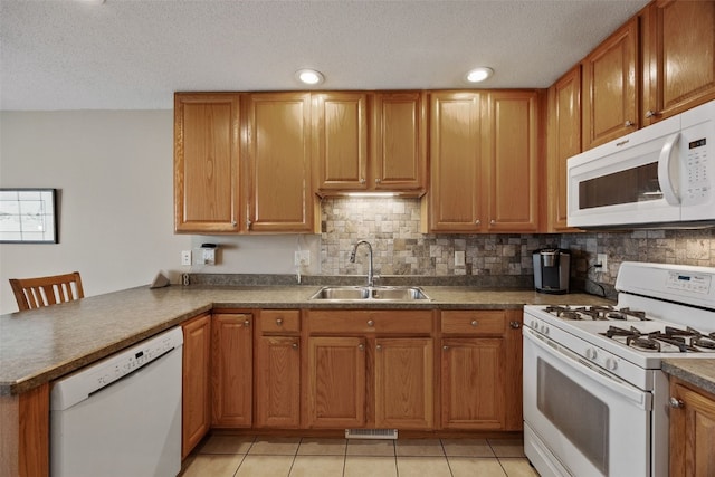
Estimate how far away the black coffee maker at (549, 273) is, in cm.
209.4
